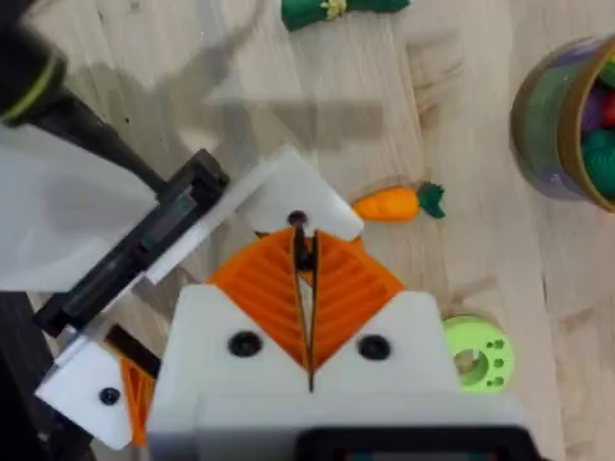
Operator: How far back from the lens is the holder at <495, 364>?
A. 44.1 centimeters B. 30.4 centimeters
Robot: A
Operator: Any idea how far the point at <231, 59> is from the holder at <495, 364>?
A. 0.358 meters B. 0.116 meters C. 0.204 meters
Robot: A
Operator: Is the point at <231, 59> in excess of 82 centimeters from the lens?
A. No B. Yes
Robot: A
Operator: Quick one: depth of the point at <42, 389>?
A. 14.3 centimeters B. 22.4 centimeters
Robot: B
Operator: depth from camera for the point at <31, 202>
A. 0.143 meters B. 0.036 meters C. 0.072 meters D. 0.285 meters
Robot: A
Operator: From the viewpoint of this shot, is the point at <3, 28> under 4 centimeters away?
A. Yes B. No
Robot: B
